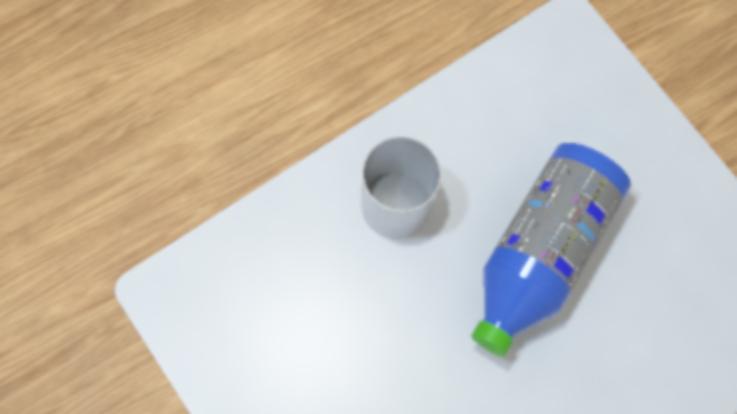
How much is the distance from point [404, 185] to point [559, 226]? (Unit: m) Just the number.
0.138
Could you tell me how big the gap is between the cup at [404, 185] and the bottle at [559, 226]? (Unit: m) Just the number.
0.057
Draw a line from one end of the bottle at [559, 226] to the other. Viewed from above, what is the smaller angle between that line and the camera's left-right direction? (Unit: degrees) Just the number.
58
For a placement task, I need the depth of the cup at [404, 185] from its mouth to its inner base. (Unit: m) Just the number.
0.076
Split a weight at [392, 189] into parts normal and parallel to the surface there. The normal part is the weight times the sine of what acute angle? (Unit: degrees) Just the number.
90
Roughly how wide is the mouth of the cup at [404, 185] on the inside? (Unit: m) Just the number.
0.057
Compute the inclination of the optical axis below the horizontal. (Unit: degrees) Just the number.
73
